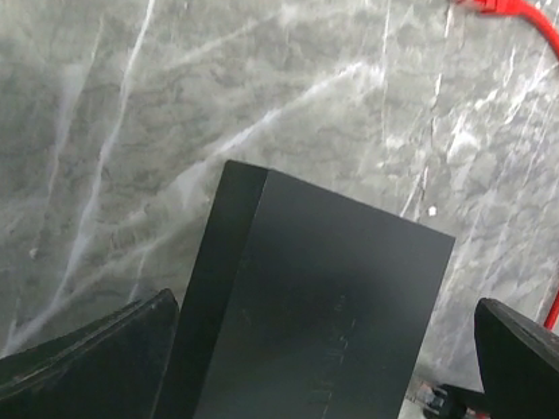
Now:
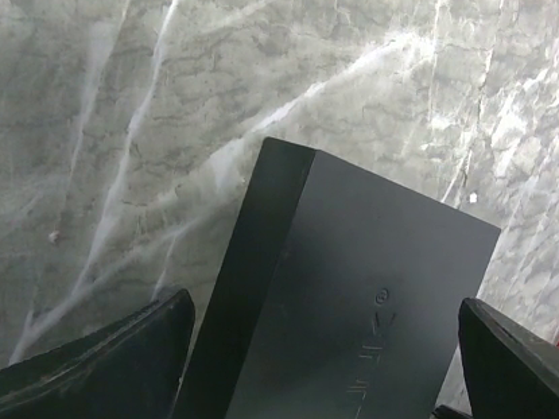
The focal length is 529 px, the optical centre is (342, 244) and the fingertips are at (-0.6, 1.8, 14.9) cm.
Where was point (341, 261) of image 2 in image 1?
[299, 271]
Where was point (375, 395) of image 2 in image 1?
[340, 396]
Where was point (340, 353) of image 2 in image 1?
[303, 356]
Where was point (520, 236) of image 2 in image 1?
[483, 246]
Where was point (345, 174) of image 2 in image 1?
[299, 192]
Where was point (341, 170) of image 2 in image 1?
[294, 189]
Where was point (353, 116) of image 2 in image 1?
[309, 138]
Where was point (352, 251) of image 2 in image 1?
[309, 261]
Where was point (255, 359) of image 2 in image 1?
[220, 360]
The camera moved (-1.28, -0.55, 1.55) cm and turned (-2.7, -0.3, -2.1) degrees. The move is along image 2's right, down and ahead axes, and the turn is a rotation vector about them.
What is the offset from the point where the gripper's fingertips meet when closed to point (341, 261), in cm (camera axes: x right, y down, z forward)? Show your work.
Same point in image 1: (299, 271)
Lens distortion: small
Without the rotation = (299, 271) rotated by (2.7, 0.3, 2.1) degrees = (301, 245)
Parallax in x = 301 − 341 = -40 px
Pixels from centre = 301 − 342 = -41 px
Depth = (focal length × move right − pixels from centre × move ahead) ÷ parallax = (529 × (-1.28) − (-41) × 1.55) ÷ (-40) = (-677.12 − (-63.55)) ÷ (-40) = -613.57 ÷ (-40) = 15.3 cm
Right of the camera = (x − centre x) × depth ÷ focal length = (341 − 342) × 15.3 ÷ 529 = 0.0 cm
Down from the camera = (y − centre y) × depth ÷ focal length = (261 − 244) × 15.3 ÷ 529 = 0.5 cm
From the fingertips = (right, down, depth) − fingertips = (0.0, 0.5, 15.3) − (-0.6, 1.8, 14.9) = (0.6, -1.3, 0.4) cm
Is that point where the fingertips would close? maybe
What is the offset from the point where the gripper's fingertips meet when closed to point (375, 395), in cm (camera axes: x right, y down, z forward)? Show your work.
Same point in image 1: (340, 396)
Lens distortion: small
Without the rotation = (340, 396) rotated by (2.7, 0.3, 2.1) degrees = (338, 369)
Parallax in x = 338 − 375 = -37 px
Pixels from centre = 338 − 342 = -4 px
Depth = (focal length × move right − pixels from centre × move ahead) ÷ parallax = (529 × (-1.28) − (-4) × 1.55) ÷ (-37) = (-677.12 − (-6.2)) ÷ (-37) = -670.92 ÷ (-37) = 18.1 cm
Right of the camera = (x − centre x) × depth ÷ focal length = (375 − 342) × 18.1 ÷ 529 = 1.1 cm
Down from the camera = (y − centre y) × depth ÷ focal length = (395 − 244) × 18.1 ÷ 529 = 5.2 cm
From the fingertips = (right, down, depth) − fingertips = (1.1, 5.2, 18.1) − (-0.6, 1.8, 14.9) = (1.7, 3.4, 3.2) cm
Is that point where the fingertips would close? no
